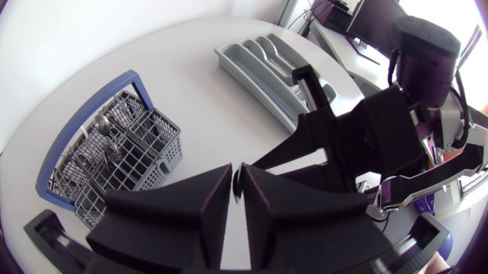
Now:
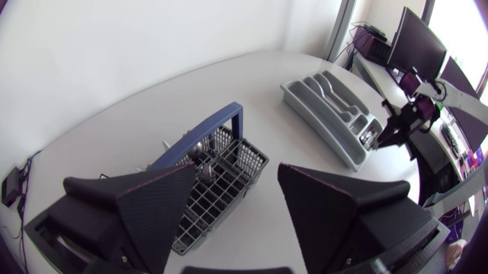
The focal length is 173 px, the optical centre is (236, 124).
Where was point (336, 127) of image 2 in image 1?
[279, 92]
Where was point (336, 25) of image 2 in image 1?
out of view
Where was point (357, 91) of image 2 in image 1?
[309, 56]
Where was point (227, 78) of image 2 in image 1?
[162, 47]
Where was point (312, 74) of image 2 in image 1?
[253, 36]
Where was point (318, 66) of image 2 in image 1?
[265, 30]
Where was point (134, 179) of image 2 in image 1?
on the gripper
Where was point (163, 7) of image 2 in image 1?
out of view
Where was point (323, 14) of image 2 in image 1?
out of view
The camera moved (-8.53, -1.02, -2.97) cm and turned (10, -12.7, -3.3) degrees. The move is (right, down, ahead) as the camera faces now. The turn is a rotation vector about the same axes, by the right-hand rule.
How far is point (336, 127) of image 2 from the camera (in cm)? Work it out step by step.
In image 1: (279, 92)
Lens distortion: too large to triangulate
Estimated depth ~ 48.3 cm
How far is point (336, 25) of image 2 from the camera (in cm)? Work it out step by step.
In image 1: out of view, so can't triangulate
Estimated depth ~ 67.4 cm
